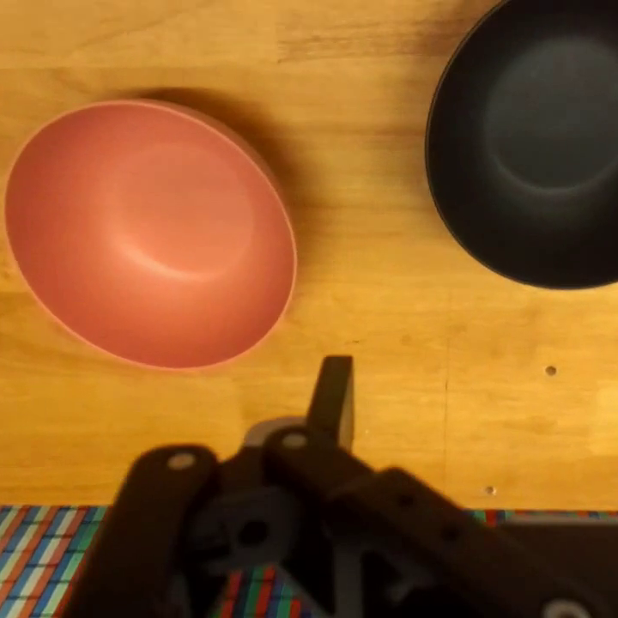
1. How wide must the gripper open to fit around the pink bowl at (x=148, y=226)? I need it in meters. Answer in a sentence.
To fit around the pink bowl at (x=148, y=226), the fingers should spread 0.165 m.
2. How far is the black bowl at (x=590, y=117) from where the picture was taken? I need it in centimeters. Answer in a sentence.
The estimated depth of the black bowl at (x=590, y=117) from the camera is 38.3 cm.
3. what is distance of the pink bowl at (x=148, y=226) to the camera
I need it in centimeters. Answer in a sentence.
The range from the camera to the pink bowl at (x=148, y=226) is 42.9 cm.
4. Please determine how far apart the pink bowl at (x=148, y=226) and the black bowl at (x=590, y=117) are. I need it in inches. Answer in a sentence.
The black bowl at (x=590, y=117) lies at a distance from the pink bowl at (x=148, y=226) of about 11.7 in.
